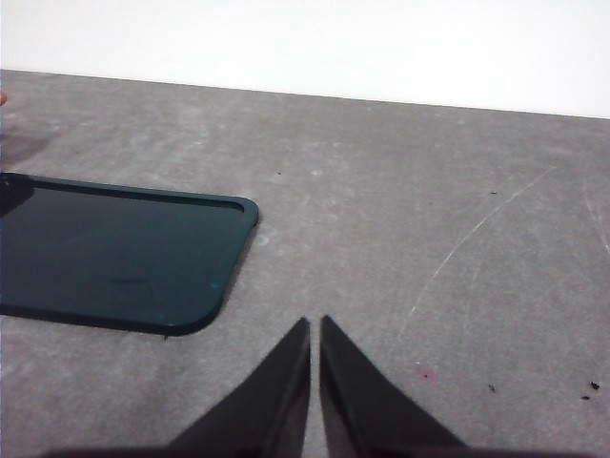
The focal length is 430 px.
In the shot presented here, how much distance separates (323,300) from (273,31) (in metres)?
0.493

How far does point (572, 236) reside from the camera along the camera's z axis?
0.385 m

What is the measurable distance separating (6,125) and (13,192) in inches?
7.49

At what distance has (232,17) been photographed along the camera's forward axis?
0.642 metres

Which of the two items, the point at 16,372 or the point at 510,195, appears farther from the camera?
the point at 510,195

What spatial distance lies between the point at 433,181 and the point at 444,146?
104mm

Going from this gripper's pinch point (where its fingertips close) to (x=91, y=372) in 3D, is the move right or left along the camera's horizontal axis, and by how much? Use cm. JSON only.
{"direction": "left", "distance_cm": 12.6}

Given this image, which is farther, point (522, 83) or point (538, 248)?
point (522, 83)

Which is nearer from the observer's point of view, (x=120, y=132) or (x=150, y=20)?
(x=120, y=132)

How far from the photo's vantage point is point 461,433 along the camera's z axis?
22.3 cm

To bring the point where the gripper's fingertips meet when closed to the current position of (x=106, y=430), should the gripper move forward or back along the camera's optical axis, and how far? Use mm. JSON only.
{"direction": "forward", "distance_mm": 92}

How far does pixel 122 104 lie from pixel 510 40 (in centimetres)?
56.1

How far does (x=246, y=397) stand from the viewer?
0.080 meters

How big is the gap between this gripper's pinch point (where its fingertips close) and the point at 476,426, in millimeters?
154

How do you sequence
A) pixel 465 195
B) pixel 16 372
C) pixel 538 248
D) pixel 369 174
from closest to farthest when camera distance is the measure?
pixel 16 372, pixel 538 248, pixel 465 195, pixel 369 174

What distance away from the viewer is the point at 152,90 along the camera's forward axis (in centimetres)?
66.9

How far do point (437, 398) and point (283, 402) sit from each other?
18.9cm

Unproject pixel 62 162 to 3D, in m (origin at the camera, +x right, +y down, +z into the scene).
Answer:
(-0.262, -0.068, 0.453)

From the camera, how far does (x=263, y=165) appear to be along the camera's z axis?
1.555 feet

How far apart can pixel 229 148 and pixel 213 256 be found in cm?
21.2

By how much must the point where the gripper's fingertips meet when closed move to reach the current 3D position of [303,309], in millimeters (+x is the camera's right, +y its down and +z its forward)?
(-7, 26, 169)

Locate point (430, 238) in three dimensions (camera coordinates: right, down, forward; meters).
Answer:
(0.102, 0.009, 0.371)

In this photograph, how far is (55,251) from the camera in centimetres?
32.5

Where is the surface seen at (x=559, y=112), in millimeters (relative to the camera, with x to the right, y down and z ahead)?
(381, -179, 668)

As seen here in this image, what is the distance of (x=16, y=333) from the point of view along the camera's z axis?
26.3 cm

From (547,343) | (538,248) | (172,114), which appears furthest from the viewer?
(172,114)

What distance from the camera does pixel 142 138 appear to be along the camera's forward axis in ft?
1.685
